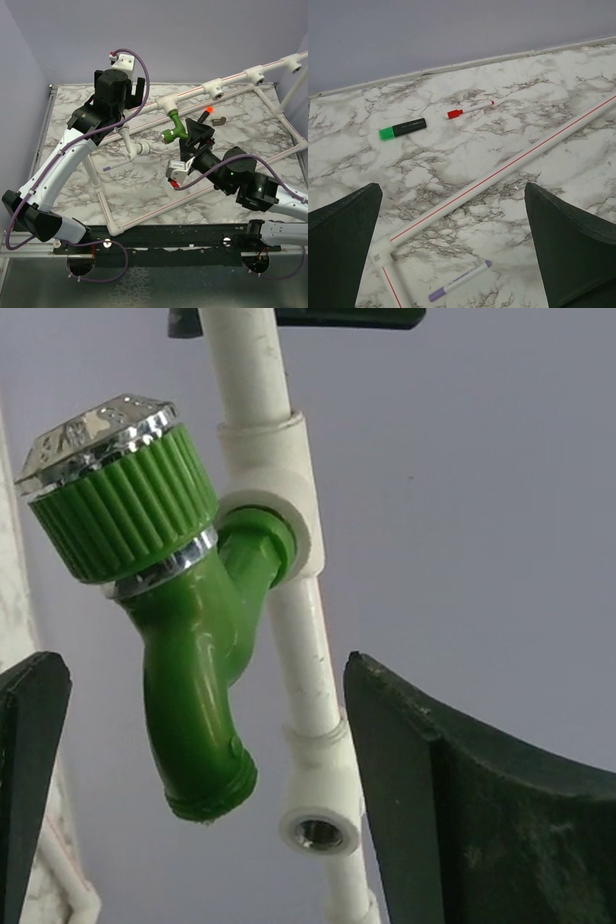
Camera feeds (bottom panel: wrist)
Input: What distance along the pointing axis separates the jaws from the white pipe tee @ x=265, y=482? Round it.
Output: roughly 6cm
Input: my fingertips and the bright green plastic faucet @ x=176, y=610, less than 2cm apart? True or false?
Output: false
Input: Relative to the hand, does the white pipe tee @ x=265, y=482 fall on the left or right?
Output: right
